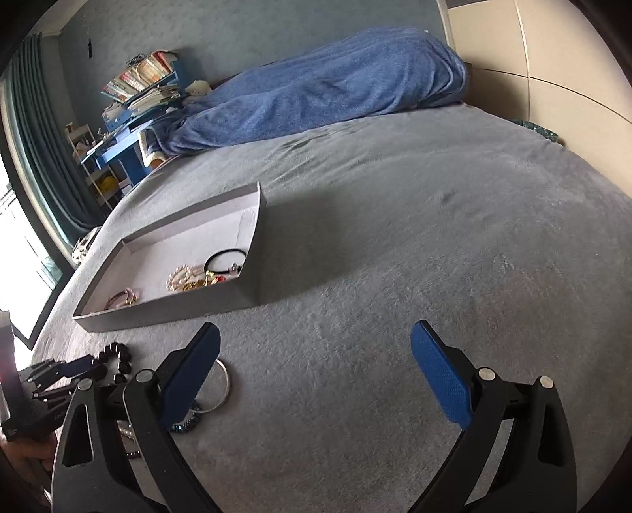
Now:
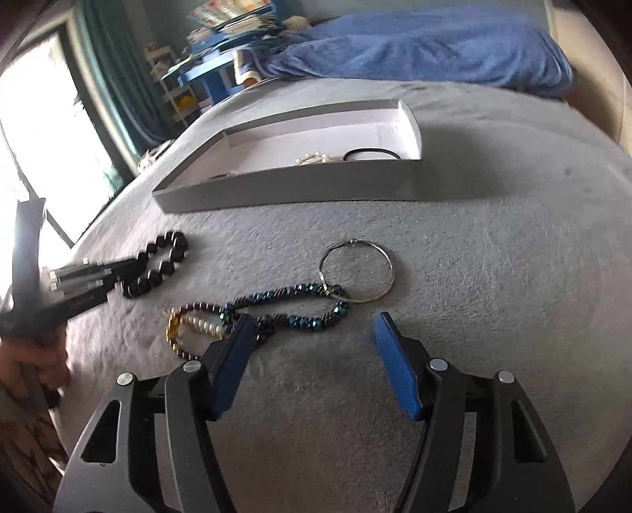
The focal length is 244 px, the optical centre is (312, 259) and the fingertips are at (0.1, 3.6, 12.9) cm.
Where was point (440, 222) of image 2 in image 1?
[274, 325]
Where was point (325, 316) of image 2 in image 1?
[185, 423]
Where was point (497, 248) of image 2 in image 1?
[326, 342]
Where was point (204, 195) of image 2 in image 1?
[109, 319]
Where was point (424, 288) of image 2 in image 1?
[253, 395]
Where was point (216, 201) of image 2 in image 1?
[118, 324]
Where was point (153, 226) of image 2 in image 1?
[82, 342]
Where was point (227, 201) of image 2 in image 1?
[125, 323]
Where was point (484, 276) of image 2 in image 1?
[307, 376]
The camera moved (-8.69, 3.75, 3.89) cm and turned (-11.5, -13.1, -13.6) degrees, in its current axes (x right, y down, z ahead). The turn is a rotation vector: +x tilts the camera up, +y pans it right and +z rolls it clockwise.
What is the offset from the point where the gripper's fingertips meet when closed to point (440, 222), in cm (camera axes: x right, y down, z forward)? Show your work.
Match in image 1: (274, 325)
Lens distortion: too large to triangulate
Depth by eye ~ 15.8 cm
Right of the camera ~ 9.2 cm
Down from the camera ~ -2.7 cm
From the fingertips = (right, down, depth) - fingertips = (9.2, -2.7, 15.8) - (0.1, 3.6, 12.9) = (9.1, -6.3, 2.9) cm
Would the fingertips close on that exact spot? no
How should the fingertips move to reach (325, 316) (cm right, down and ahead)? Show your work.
Match in image 1: (185, 423)
Lens distortion: too large to triangulate
Depth by eye ~ 12.9 cm
Right of the camera = (x - centre x) * depth / focal length = (325 - 312) * 12.9 / 244 = 0.7 cm
Down from the camera = (y - centre y) * depth / focal length = (316 - 259) * 12.9 / 244 = 3.0 cm
From the fingertips = (right, down, depth) - fingertips = (0.7, 3.0, 12.9) - (0.1, 3.6, 12.9) = (0.6, -0.6, 0.0) cm
Would the fingertips close on that exact spot? yes
